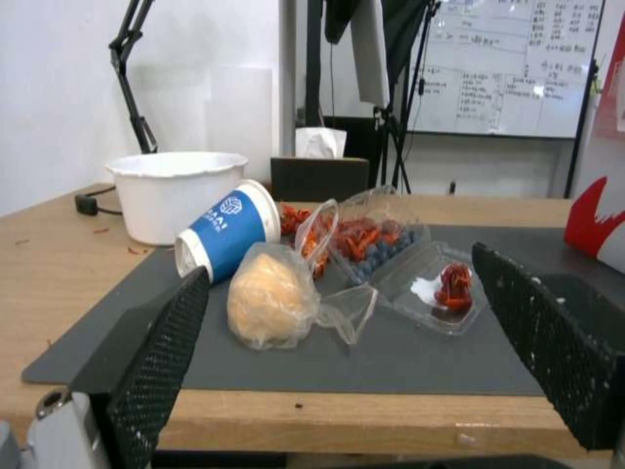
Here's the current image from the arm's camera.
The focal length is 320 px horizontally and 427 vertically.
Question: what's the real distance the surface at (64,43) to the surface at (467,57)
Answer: About 248.6 cm

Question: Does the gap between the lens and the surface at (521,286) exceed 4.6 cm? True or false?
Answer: True

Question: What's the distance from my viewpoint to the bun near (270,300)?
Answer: About 29.3 cm

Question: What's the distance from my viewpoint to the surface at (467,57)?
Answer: About 236.9 cm

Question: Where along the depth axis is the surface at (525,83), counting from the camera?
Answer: About 241.4 cm

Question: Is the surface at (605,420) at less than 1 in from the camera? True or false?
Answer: False

